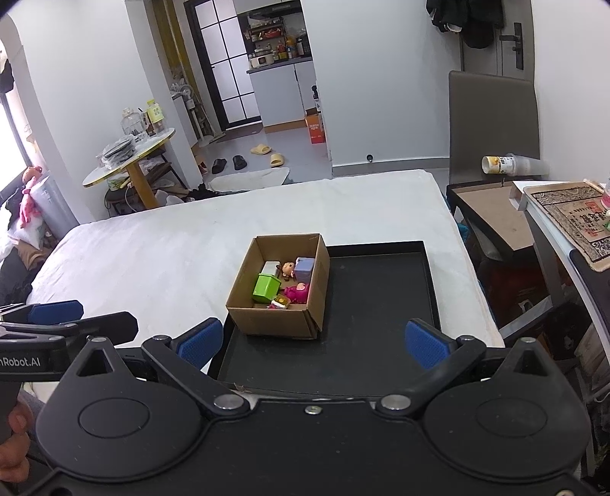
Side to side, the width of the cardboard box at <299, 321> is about 187 mm.
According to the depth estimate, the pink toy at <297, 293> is 582 mm from the camera.
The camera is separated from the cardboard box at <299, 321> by 476 mm.
